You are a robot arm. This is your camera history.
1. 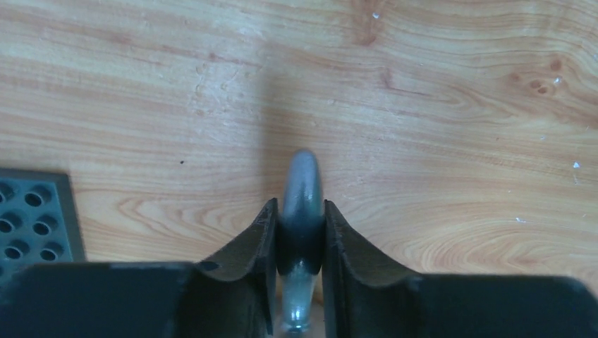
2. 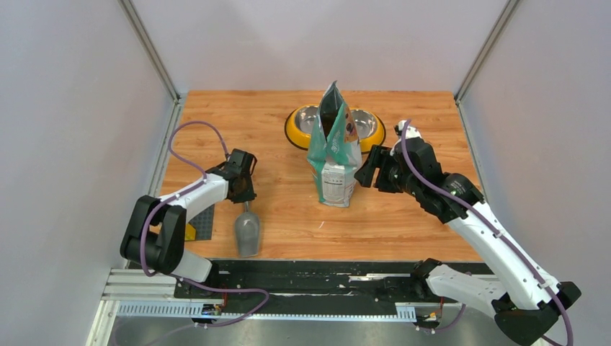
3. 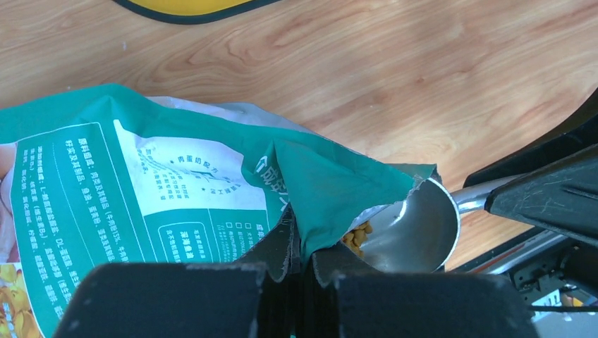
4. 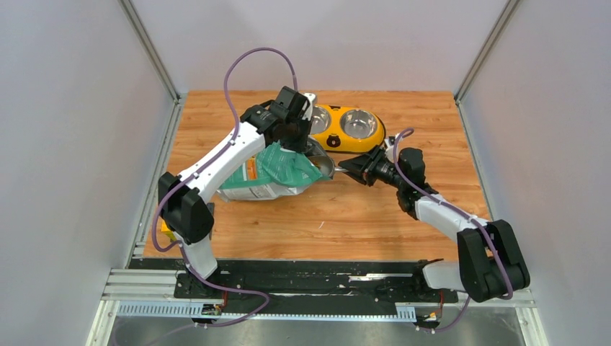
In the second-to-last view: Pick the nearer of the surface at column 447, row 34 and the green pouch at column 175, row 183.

green pouch at column 175, row 183

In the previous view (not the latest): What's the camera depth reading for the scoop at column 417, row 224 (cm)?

18.4

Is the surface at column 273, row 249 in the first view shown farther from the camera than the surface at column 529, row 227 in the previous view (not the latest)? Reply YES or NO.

NO

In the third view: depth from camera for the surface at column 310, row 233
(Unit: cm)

9.8

